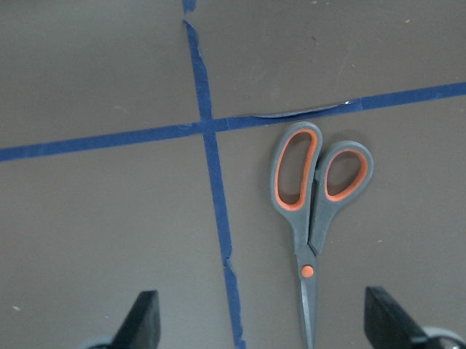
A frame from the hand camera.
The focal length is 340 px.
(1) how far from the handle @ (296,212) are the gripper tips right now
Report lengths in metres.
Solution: 0.119 m
